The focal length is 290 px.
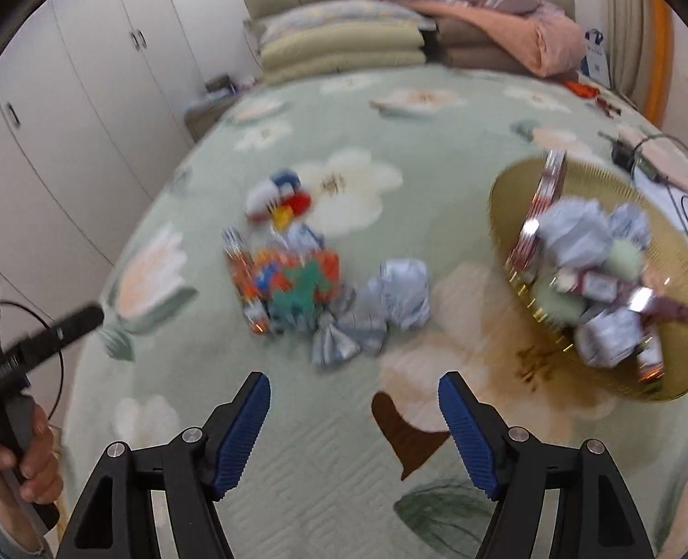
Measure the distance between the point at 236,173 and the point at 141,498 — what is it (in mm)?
497

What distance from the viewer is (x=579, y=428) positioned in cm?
14.4

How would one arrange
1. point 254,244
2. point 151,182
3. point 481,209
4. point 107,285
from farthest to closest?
point 151,182 → point 107,285 → point 254,244 → point 481,209

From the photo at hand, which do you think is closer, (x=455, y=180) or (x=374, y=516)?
(x=374, y=516)

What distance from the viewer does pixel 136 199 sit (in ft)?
3.474

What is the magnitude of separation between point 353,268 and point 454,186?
174mm

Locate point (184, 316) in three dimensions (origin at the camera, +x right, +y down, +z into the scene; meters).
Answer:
(-0.179, 0.038, 0.286)

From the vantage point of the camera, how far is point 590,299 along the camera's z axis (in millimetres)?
158

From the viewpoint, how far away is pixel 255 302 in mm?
255

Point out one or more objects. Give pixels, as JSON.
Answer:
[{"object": "gold plate", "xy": [601, 190]}]

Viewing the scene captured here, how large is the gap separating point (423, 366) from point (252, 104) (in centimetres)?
93.4

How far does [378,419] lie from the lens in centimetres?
19.0

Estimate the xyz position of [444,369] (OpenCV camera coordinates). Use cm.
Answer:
(7.7, 6.8, 20.3)

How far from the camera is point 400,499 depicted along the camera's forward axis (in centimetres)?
15.2

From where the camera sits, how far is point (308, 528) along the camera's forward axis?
0.147 meters

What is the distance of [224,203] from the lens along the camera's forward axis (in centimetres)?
40.6

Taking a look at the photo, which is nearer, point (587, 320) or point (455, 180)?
point (587, 320)

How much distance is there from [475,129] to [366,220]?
0.313 metres
